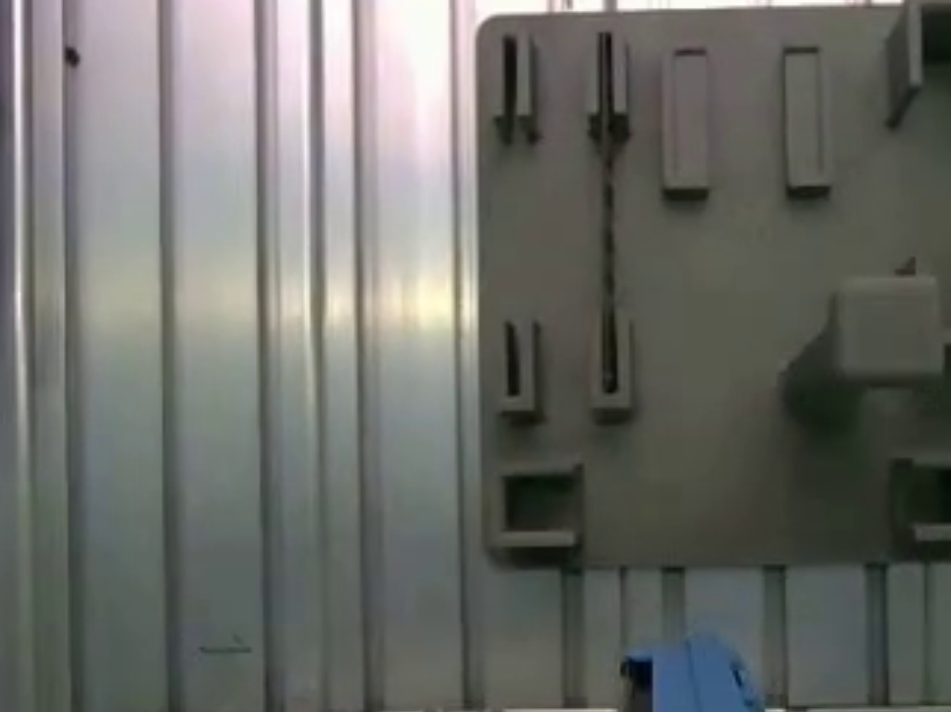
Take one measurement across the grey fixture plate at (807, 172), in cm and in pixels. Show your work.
True span ≈ 21.5 cm
Edge pixels: (740, 10), (757, 562)
Span in pixels = √((757 − 740)² + (562 − 10)²) = 552 px
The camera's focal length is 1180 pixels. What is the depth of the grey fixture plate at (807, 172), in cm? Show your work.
Depth = focal length × true span / span in pixels = 1180 × 21.5 / 552 = 46.0 cm
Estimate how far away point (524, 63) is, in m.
0.435
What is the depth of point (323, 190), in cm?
46.8
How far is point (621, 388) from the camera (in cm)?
43.2
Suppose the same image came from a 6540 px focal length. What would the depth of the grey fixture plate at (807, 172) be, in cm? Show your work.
Depth = focal length × true span / span in pixels = 6540 × 21.5 / 552 = 254.7 cm
